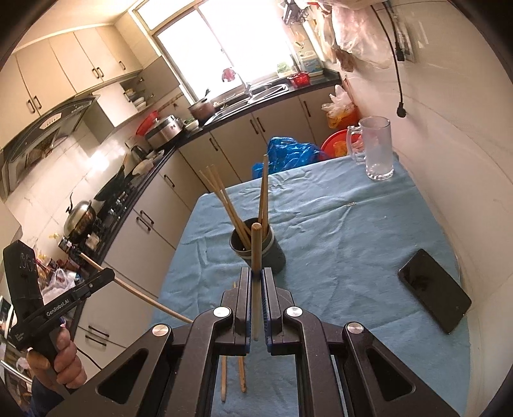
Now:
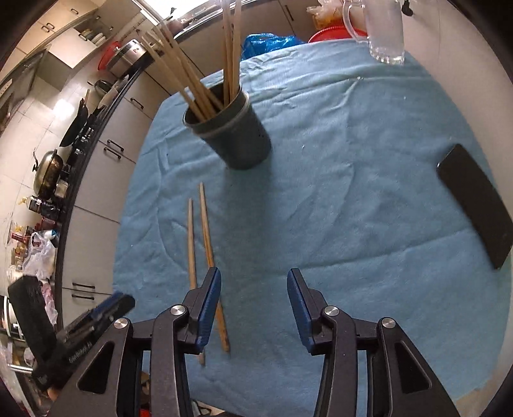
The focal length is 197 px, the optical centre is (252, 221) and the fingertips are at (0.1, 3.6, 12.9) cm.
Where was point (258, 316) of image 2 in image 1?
[269, 369]
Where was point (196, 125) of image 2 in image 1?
[239, 251]
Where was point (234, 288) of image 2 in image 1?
[253, 352]
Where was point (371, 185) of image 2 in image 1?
[348, 291]
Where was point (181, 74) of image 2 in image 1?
[227, 210]
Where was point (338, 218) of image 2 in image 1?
[324, 312]
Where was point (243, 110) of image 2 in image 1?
[270, 244]
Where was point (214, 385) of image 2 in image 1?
[230, 415]
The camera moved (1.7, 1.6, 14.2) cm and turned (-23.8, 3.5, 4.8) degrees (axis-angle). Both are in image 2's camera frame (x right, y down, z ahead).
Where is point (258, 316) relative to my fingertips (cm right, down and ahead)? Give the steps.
Same point in image 1: (269, 369)
Lens distortion: too large to triangulate
Depth ≈ 20.1 cm
Right of the camera ≈ 0.7 cm
Down from the camera ≈ 10.5 cm
Offset = (right, down, depth) − fingertips = (0.7, 10.5, 20.1) − (0.1, 3.6, 12.9) = (0.6, 6.9, 7.2) cm
Would the fingertips close on that exact spot? no
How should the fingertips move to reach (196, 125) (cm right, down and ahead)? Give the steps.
Same point in image 1: (239, 251)
Lens distortion: too large to triangulate
Depth ≈ 19.0 cm
Right of the camera ≈ -6.1 cm
Down from the camera ≈ -10.4 cm
Offset = (right, down, depth) − fingertips = (-6.1, -10.4, 19.0) − (0.1, 3.6, 12.9) = (-6.2, -14.0, 6.1) cm
Would the fingertips close on that exact spot? no
